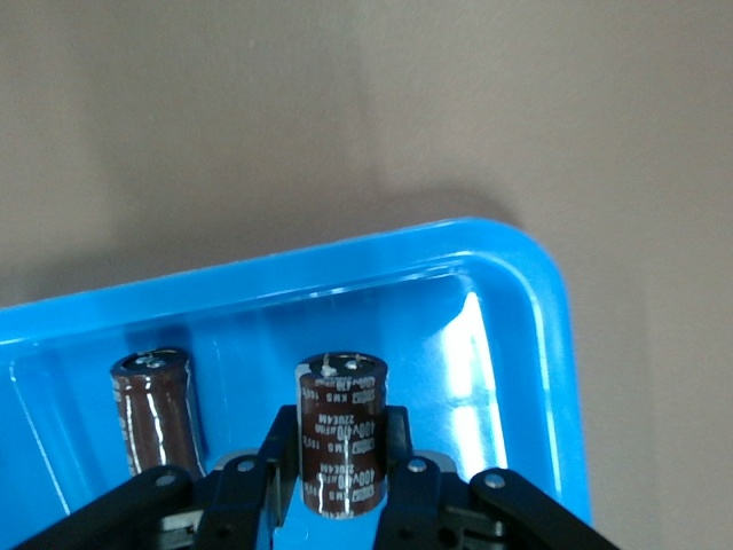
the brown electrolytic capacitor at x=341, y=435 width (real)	27mm.
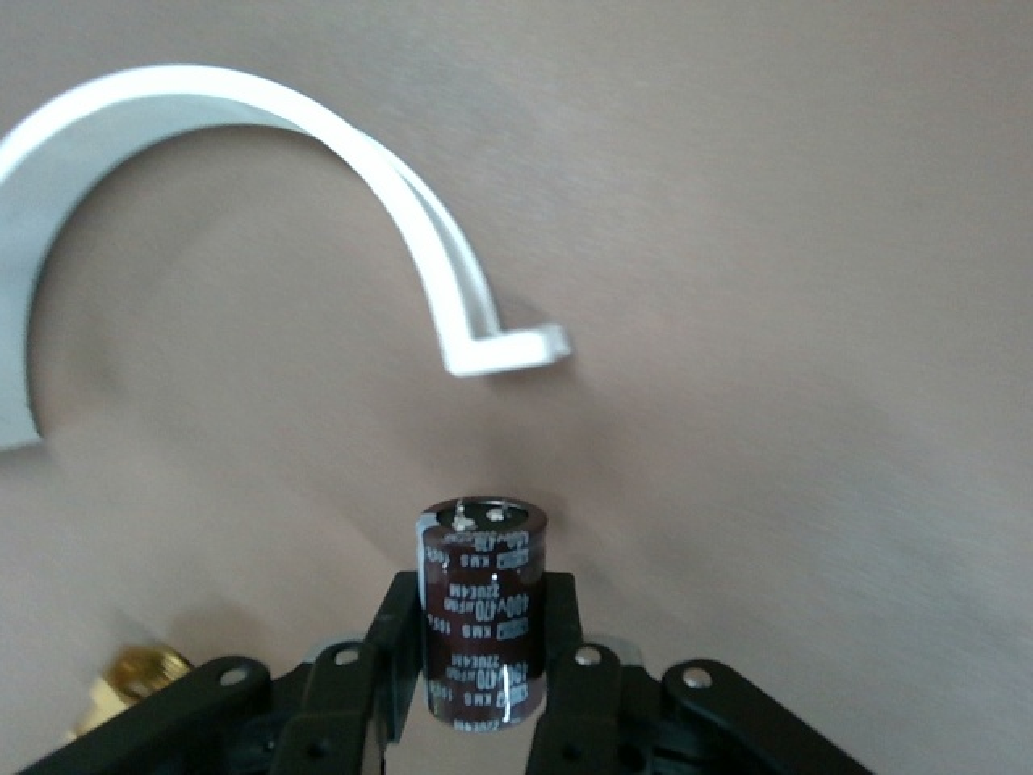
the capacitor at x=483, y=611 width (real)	27mm.
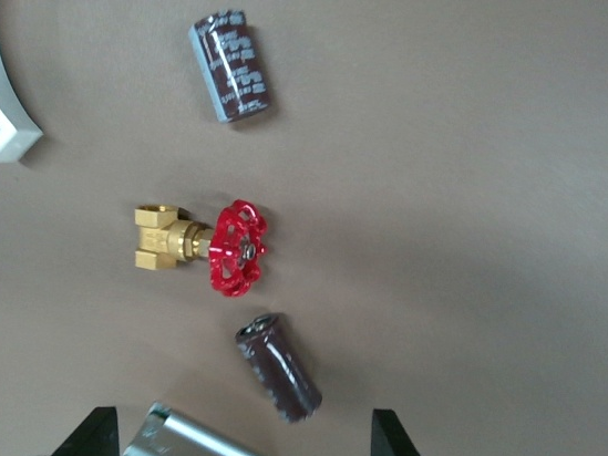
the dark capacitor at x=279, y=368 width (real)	27mm.
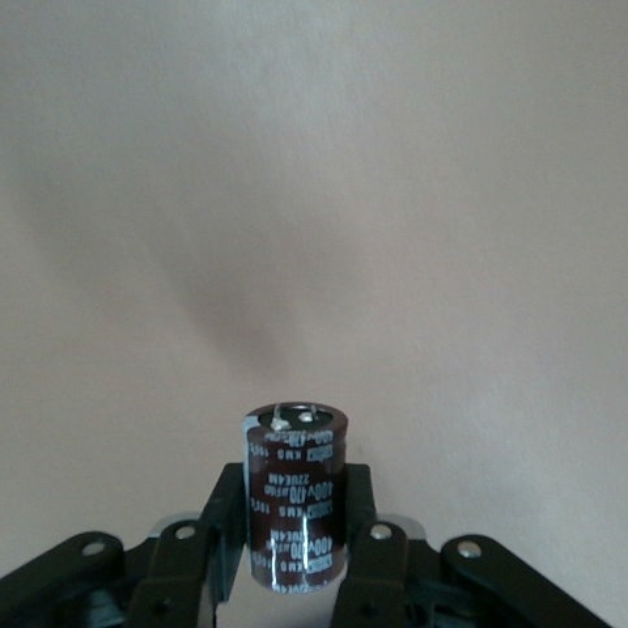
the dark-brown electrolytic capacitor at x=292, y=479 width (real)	27mm.
